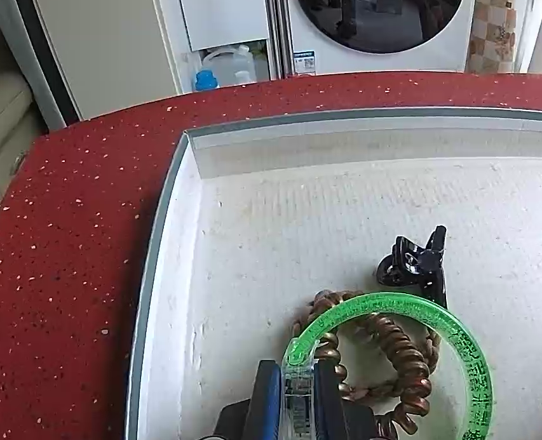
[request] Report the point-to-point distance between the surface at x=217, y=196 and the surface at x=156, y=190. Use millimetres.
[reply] 46 millimetres
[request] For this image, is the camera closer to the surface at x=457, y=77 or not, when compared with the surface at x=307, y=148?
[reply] no
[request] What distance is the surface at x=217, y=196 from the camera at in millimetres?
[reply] 218 millimetres
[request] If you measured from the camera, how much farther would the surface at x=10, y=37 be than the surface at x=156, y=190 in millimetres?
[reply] 440 millimetres
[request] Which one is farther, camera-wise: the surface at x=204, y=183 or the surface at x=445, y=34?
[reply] the surface at x=445, y=34
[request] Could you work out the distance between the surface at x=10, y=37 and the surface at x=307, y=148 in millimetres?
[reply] 862 millimetres
